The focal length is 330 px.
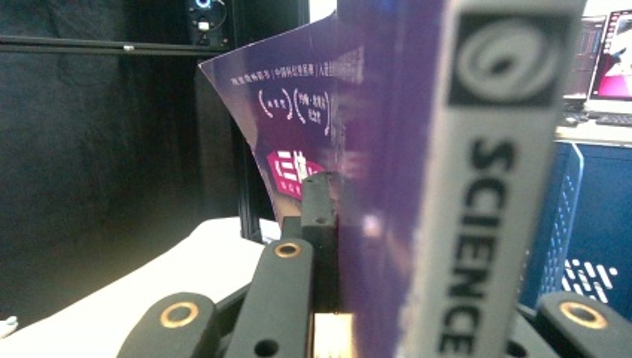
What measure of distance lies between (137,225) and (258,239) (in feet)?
2.151

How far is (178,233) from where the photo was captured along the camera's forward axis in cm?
152.6

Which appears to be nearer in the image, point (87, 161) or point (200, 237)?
point (200, 237)

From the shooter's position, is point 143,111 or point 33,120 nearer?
point 33,120

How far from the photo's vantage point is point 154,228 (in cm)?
140.8

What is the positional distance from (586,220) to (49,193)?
1.383 m

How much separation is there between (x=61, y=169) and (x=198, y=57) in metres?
0.722

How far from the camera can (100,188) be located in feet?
3.923

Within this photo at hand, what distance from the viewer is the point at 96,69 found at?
1.134 meters

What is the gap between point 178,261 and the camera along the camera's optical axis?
2.108ft

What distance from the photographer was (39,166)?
104.0cm

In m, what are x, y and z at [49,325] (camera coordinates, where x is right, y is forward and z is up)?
(-0.402, 0.488, -0.223)

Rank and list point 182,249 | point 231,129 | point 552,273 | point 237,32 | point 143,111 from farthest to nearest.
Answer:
1. point 231,129
2. point 237,32
3. point 143,111
4. point 182,249
5. point 552,273

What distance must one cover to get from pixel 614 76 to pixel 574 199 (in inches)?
67.74

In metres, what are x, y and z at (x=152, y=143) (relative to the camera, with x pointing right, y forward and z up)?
(-0.679, 1.348, 0.145)

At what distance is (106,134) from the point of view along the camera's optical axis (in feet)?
3.897

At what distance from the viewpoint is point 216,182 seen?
1.708 m

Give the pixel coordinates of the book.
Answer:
(388, 170)
